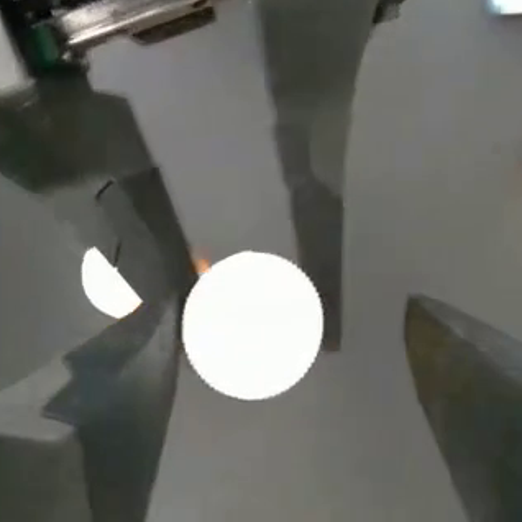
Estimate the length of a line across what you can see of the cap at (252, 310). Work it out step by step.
Physical size ≈ 2.8 cm
Edges: (252, 251), (252, 399)
Apparent size = 399 - 251 = 148 px
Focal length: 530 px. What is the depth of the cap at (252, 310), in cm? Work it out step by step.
Distance = focal length · physical size / apparent size = 530 · 2.8 / 148 = 10.0 cm
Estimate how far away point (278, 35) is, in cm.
8.9
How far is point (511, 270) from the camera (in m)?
0.247
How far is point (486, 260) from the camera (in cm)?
25.1
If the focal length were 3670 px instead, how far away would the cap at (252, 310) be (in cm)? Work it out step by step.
Distance = focal length · physical size / apparent size = 3670 · 2.8 / 148 = 69.4 cm
